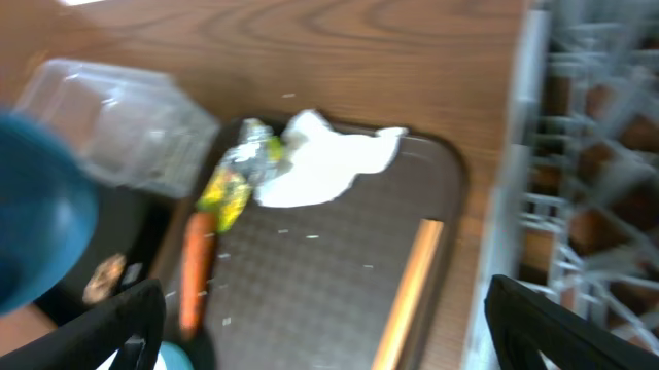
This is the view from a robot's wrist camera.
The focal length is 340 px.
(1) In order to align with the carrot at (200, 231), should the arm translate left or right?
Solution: Left.
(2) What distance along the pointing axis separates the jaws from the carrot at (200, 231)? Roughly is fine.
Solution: 0.24 metres.
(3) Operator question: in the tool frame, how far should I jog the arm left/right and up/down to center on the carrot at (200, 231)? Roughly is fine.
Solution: 0.14 metres to the left, then 0.13 metres down.
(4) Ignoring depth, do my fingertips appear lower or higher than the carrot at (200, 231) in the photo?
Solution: Lower.
